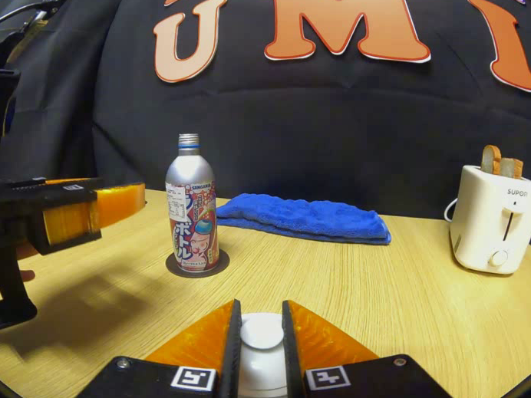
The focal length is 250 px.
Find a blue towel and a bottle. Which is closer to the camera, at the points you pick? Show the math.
Blue towel: at (319, 220), depth ≈ 45.3 cm
Bottle: at (189, 179), depth ≈ 27.5 cm
Depths: 27.5 < 45.3
Closer: bottle
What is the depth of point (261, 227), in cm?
48.0
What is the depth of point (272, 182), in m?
0.606
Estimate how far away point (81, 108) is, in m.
0.740
